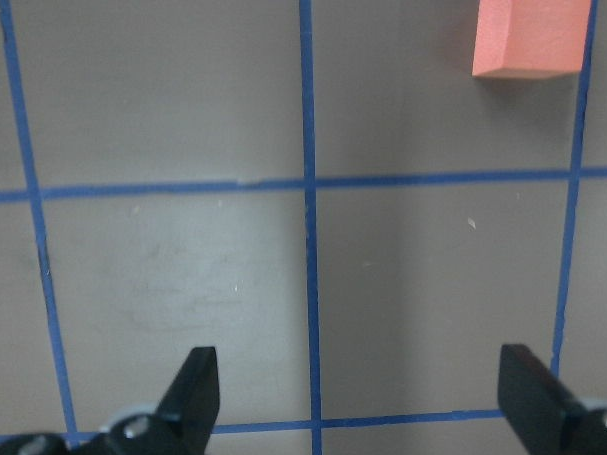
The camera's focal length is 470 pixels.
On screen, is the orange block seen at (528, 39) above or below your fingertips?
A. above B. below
A
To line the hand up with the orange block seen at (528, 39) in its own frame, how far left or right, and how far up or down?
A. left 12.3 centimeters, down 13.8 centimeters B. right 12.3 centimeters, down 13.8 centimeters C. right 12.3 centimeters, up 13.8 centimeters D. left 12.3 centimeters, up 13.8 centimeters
C
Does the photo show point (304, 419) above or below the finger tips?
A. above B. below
B
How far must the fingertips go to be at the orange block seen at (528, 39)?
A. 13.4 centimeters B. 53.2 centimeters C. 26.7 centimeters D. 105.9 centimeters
C
